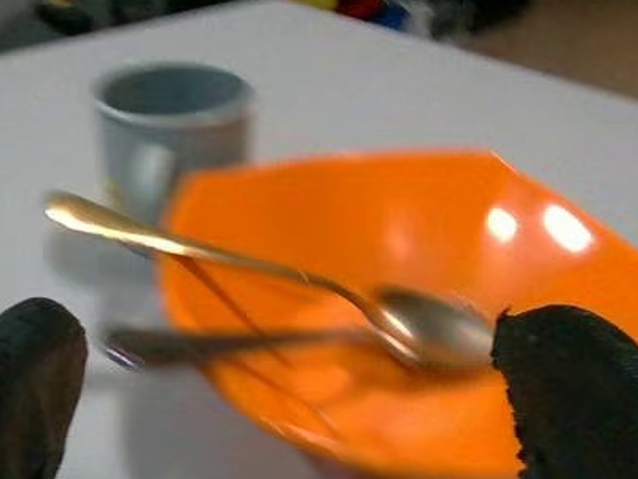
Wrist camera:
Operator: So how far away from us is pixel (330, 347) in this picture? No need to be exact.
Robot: 0.27 metres.
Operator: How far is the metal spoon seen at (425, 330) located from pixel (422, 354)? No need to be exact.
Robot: 0.01 metres.
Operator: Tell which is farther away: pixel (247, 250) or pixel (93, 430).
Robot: Pixel (247, 250).
